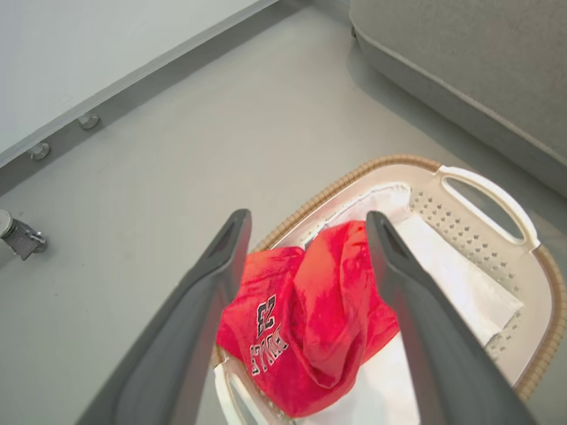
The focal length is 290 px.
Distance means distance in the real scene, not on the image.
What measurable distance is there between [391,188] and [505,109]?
6.96 inches

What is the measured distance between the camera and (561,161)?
316mm

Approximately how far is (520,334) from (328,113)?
40.6cm

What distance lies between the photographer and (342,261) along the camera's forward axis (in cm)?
27.8

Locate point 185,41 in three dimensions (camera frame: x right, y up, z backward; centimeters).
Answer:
(-17.4, 30.7, -51.4)

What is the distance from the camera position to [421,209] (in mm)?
337

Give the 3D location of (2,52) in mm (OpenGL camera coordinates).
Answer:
(-363, 206, -365)

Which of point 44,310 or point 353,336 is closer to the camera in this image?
point 353,336

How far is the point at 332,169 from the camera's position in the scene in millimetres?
458

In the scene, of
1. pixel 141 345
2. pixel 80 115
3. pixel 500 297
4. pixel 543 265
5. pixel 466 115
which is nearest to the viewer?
pixel 141 345

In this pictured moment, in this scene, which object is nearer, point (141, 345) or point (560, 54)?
point (141, 345)

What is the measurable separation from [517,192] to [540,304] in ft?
0.758

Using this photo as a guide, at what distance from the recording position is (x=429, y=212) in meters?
0.331

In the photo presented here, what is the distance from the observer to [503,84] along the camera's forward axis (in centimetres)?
31.1

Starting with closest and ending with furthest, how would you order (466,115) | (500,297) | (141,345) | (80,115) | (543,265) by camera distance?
(141,345) < (543,265) < (500,297) < (466,115) < (80,115)

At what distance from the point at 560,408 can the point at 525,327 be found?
0.172m

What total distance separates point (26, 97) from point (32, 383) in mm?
398

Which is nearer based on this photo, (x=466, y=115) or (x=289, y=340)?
(x=289, y=340)

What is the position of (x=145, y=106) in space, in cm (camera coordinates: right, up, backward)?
(-26.0, 20.1, -55.3)

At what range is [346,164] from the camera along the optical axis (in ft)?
1.499

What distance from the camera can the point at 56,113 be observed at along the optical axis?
0.461 m

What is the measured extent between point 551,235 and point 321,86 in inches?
16.91

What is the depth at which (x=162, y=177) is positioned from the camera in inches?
19.18
